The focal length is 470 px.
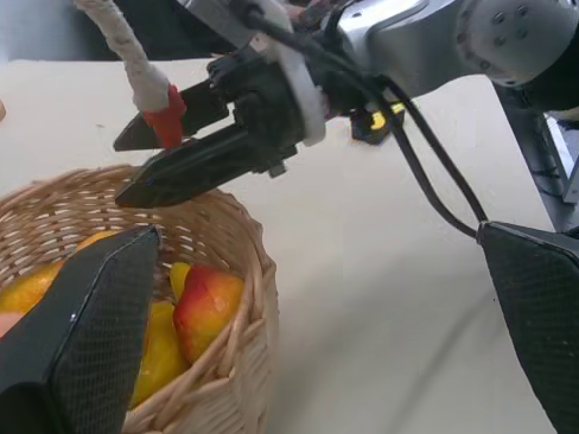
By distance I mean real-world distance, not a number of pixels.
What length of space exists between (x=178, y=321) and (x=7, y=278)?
12.2 centimetres

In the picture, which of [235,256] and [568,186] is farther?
[568,186]

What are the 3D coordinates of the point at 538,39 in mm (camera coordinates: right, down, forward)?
(135, -97, 256)

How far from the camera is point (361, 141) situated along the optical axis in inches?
19.98

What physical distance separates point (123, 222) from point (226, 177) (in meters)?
0.103

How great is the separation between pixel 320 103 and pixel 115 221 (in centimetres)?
16.1

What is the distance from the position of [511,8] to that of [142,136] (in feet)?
0.725

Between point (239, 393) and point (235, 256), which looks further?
point (235, 256)

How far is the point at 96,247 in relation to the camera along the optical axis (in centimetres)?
8.4

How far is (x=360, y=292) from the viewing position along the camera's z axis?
0.344 m

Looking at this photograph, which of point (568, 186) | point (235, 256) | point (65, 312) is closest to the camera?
point (65, 312)

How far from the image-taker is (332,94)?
9.84 inches

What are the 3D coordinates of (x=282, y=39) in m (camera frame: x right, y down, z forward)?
(-0.003, -0.081, 0.212)

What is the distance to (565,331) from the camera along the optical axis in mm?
77

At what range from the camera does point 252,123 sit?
229mm

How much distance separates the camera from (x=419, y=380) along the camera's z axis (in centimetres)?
29.1

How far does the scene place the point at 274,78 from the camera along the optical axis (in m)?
0.225

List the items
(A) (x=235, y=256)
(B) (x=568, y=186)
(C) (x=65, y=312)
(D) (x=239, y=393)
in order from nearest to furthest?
(C) (x=65, y=312) < (D) (x=239, y=393) < (A) (x=235, y=256) < (B) (x=568, y=186)

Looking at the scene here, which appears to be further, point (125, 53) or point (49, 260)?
point (49, 260)

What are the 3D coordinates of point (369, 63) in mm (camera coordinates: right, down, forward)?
(43, -83, 252)

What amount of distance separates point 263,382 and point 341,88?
0.507ft

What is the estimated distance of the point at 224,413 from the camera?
18.9 cm

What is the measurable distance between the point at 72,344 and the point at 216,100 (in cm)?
23.0
